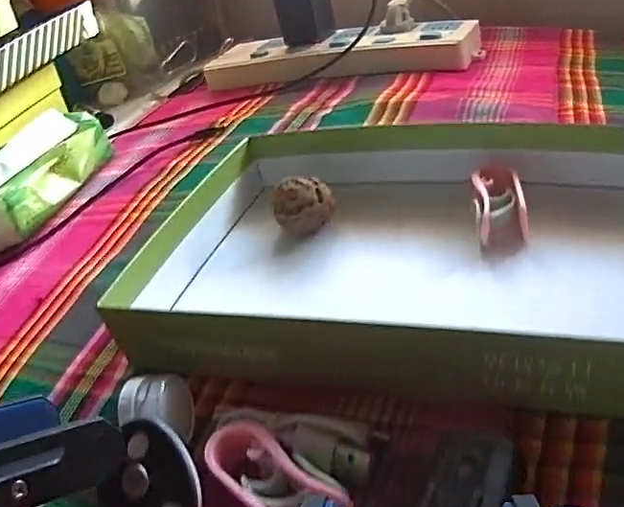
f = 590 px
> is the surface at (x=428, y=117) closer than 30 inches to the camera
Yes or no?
Yes.
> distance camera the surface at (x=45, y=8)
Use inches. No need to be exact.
24 inches.
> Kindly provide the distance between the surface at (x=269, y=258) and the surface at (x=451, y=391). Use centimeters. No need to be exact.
roughly 13 centimeters
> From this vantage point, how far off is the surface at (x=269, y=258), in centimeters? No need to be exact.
Its depth is about 29 centimeters.
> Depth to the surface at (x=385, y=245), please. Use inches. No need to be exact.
11 inches.
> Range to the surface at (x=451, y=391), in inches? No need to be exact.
7 inches from the camera.
